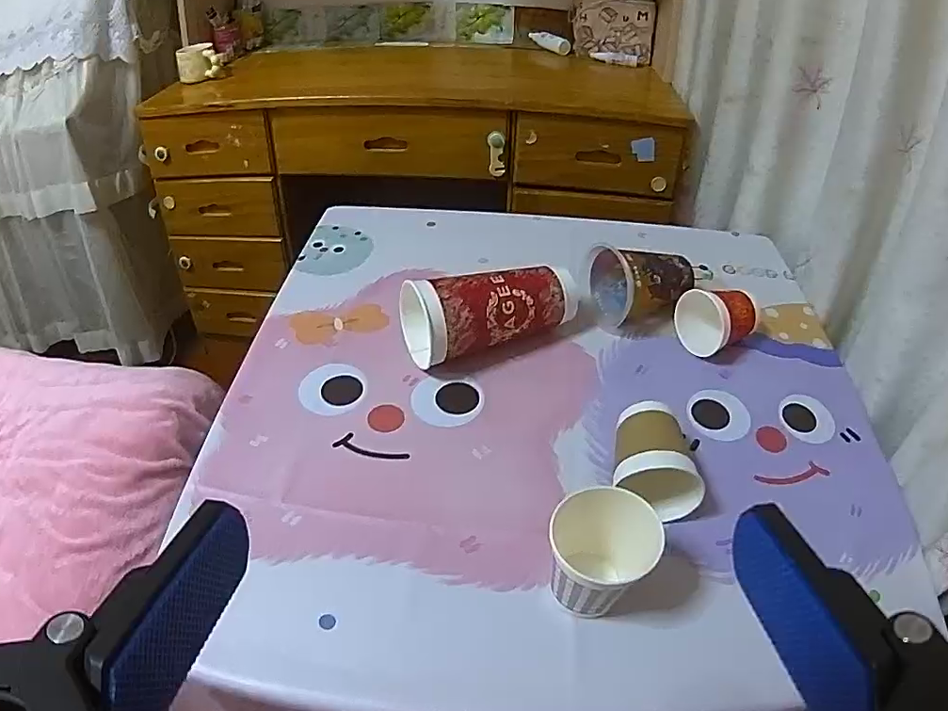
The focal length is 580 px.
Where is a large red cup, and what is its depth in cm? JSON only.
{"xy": [452, 317], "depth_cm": 56.4}
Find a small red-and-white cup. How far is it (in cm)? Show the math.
Location: (708, 317)
Opposite edges: (698, 288), (730, 344)
Apparent size = √((730 - 698)² + (344 - 288)²) = 64 px
Physical size ≈ 7.2 cm
Distance = focal length × physical size / apparent size = 580 × 7.2 / 64 = 65.2 cm
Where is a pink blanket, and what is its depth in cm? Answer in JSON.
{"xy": [75, 454], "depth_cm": 61.5}
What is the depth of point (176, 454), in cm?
65.1
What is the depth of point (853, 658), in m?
0.064
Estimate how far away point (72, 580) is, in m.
0.490
